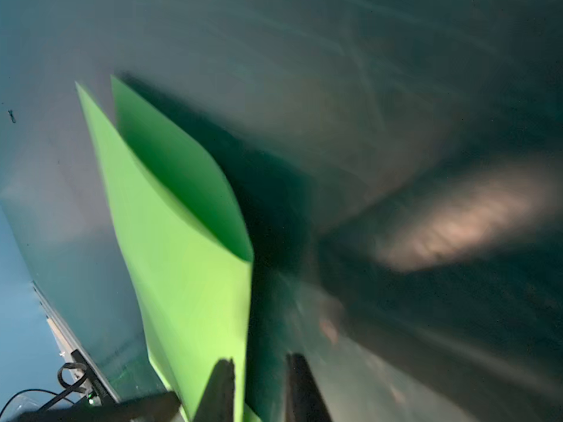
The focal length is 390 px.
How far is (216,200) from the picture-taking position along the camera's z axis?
4.37 inches

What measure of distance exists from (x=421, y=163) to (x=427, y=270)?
20 mm

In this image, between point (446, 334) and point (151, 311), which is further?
point (151, 311)

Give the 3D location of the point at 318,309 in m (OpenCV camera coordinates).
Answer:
(0.009, 0.022, 0.105)

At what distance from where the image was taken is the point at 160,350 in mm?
205

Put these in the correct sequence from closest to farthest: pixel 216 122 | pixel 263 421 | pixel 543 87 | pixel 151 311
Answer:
pixel 543 87, pixel 216 122, pixel 263 421, pixel 151 311

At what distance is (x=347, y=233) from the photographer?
86 millimetres

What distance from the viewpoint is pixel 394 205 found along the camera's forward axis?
0.074 m

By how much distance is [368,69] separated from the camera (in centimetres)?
6.5

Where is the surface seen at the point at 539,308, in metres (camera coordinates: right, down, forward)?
(0.038, 0.013, 0.065)

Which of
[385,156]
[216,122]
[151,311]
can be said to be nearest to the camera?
[385,156]

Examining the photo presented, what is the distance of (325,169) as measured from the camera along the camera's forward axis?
3.21 inches

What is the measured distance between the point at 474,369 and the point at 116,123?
0.126 metres

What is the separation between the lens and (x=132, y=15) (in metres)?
0.103

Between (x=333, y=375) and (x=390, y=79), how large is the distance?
0.261ft

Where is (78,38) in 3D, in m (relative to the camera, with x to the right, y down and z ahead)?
(-0.075, -0.060, 0.133)

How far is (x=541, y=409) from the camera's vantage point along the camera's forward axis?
0.242 feet

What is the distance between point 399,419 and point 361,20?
0.086 metres

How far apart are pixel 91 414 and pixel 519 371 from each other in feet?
0.660

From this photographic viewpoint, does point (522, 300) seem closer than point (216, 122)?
Yes

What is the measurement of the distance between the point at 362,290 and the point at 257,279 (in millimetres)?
38

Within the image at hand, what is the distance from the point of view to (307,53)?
0.233 ft
